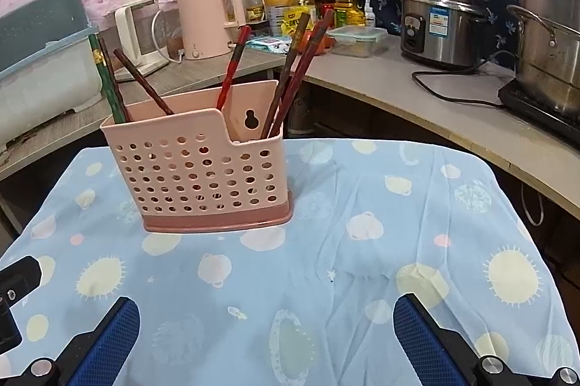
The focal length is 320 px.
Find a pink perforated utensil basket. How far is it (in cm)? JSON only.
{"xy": [198, 168], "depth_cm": 30.9}
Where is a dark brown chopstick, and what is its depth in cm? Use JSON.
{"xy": [325, 21], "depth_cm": 26.0}
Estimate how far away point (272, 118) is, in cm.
30.8
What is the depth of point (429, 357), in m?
0.075
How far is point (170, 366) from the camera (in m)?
0.240
